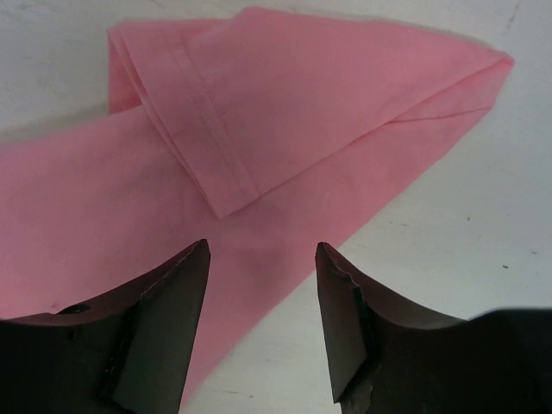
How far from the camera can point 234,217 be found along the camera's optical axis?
18.6cm

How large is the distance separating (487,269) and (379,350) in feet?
0.689

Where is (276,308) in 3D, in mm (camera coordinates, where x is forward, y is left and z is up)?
(223, 0, -63)

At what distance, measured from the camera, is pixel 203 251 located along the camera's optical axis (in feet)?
0.473

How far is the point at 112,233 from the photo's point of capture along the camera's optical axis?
0.572ft

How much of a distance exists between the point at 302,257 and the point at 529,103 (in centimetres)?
16.1

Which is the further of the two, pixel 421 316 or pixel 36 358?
pixel 421 316

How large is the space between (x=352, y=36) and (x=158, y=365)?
0.169m

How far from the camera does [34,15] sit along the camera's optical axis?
153 millimetres

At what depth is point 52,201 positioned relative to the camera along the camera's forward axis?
16.5 cm

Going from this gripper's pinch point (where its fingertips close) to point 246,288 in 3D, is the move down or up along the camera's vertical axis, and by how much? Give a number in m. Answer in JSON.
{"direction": "down", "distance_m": 0.029}

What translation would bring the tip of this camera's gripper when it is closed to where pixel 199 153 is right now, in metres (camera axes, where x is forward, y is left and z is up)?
(0.021, 0.032, 0.046)

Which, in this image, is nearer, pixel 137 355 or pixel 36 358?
pixel 36 358

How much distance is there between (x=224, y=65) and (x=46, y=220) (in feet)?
0.386

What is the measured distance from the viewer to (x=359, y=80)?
0.579 feet

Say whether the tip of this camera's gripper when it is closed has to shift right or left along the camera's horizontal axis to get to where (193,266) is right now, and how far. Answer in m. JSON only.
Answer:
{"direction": "left", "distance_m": 0.025}

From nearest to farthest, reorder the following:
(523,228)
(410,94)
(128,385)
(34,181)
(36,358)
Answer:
1. (36,358)
2. (128,385)
3. (34,181)
4. (410,94)
5. (523,228)

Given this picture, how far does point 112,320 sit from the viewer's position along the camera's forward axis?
66mm

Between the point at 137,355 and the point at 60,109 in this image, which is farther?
the point at 60,109

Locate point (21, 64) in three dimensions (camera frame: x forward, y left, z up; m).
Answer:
(0.158, 0.121, 0.070)

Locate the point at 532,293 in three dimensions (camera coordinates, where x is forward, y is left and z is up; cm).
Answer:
(24.6, -18.9, -6.0)

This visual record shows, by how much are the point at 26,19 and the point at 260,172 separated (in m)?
0.128

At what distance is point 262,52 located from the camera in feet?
0.545

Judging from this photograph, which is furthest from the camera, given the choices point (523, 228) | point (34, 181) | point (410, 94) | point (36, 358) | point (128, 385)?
point (523, 228)

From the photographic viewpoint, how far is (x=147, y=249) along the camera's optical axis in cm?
18.0

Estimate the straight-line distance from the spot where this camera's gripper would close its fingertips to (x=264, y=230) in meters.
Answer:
0.044

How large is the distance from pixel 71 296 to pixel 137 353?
130 millimetres
